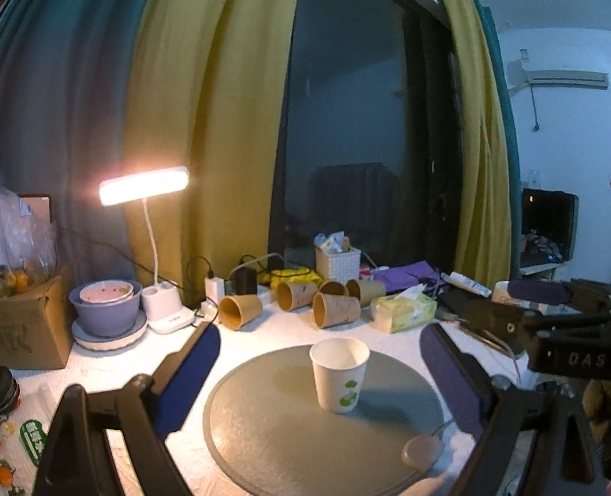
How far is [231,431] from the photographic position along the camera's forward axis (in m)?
0.255

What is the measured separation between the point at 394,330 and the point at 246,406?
32.2cm

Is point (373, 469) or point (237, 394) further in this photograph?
point (237, 394)

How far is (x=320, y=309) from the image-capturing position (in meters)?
0.553

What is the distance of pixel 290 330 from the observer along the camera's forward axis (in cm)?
52.7

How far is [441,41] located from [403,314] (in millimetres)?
1515

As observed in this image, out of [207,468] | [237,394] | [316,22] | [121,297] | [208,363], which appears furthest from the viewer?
[316,22]

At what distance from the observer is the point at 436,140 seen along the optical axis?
3.635ft

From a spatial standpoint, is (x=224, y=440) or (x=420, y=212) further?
(x=420, y=212)

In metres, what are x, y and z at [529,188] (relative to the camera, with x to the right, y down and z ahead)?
(1.616, -0.443, 1.405)

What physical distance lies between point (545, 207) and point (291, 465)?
1.981 meters

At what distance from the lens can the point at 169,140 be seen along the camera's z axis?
0.458m

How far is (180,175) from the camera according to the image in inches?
15.74

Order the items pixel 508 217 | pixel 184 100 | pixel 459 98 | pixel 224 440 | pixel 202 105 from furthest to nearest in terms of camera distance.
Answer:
1. pixel 459 98
2. pixel 508 217
3. pixel 202 105
4. pixel 184 100
5. pixel 224 440

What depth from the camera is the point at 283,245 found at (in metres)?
0.766

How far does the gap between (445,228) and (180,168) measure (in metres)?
1.159

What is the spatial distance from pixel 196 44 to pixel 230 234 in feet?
1.496

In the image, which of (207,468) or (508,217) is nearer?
(207,468)

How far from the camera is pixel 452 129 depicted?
112.2 centimetres

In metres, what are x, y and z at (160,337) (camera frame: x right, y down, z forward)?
(-0.290, 0.175, 0.455)

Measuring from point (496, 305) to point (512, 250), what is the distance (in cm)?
118.8

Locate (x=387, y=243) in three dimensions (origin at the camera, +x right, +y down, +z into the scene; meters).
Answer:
(0.371, -0.023, 1.177)

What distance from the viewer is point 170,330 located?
1.565 ft
